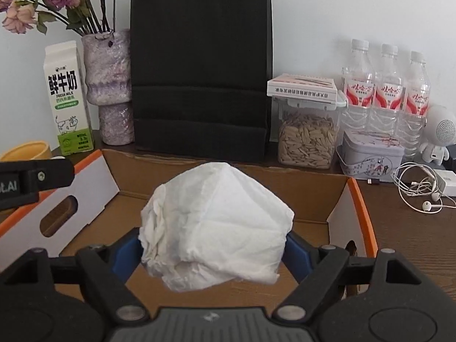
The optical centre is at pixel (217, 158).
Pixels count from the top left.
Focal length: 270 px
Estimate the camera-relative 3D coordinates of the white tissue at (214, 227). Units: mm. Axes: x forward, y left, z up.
(112, -1, -24)
